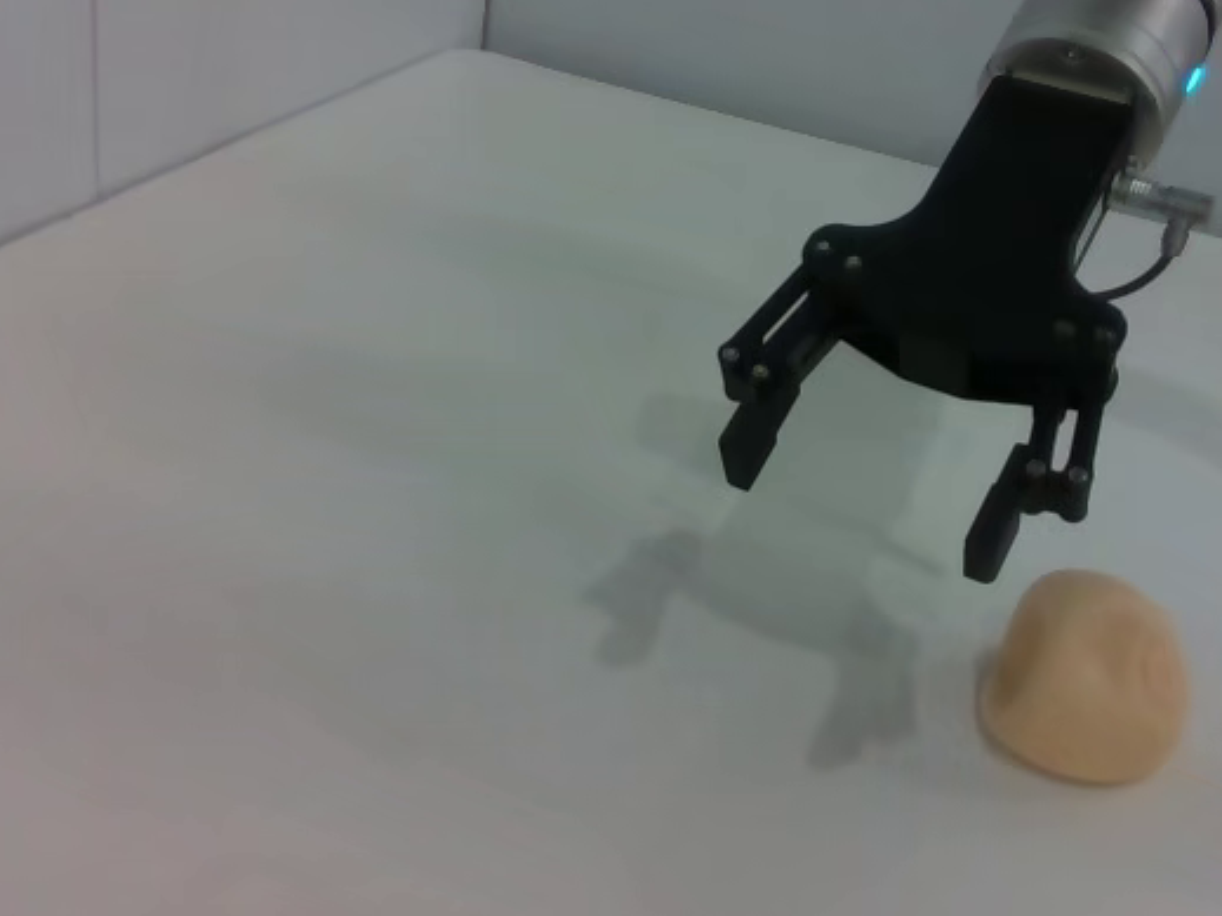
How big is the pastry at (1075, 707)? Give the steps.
Real size ≈ 5.9 cm
Edges: (1036, 769), (1147, 597)
Size in pixels = sqrt((1147 - 1036)^2 + (769 - 597)^2) = 205 px
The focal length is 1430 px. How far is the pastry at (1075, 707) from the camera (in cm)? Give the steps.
Distance = focal length * real size / size in pixels = 1430 * 5.9 / 205 = 41.2 cm
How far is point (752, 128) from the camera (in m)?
0.89
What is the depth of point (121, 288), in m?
0.55
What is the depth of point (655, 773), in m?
0.38
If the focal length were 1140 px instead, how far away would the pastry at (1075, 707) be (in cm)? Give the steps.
Distance = focal length * real size / size in pixels = 1140 * 5.9 / 205 = 32.8 cm
